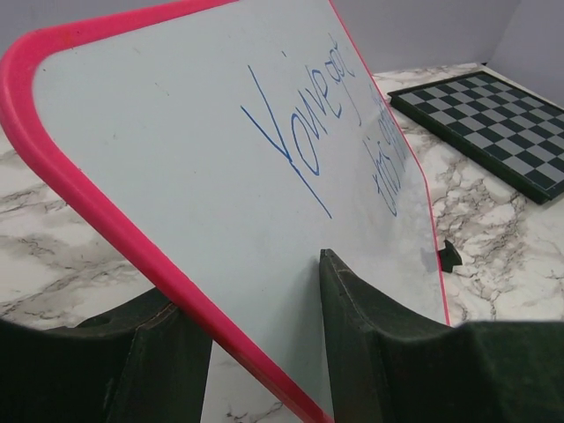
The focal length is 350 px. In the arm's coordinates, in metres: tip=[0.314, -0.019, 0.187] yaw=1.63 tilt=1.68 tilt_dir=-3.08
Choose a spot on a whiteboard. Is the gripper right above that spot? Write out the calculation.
Whiteboard: pixel (226, 140)
Spot straight below the gripper: (269, 259)
Gap right in the picture ≈ -0.019 m
Gap up in the picture ≈ 0.017 m
Picture right, in the arm's axes = (cos(yaw), sin(yaw)) = (cos(1.63), sin(1.63)) = (-0.059, 0.998)
Picture up, in the arm's axes = (-sin(yaw), cos(yaw)) = (-0.998, -0.059)
Move = gap right × picture right + gap up × picture up = -0.019 × (-0.059, 0.998) + 0.017 × (-0.998, -0.059) = (-0.016, -0.020) m
New position = tip + move = (0.314, -0.019) + (-0.016, -0.020) = (0.298, -0.039) m
Length of the move = √((-0.016)² + (-0.020)²) = 0.026 m
Lined up (within 0.02 m)? 0.026 ≥ 0.02, so no
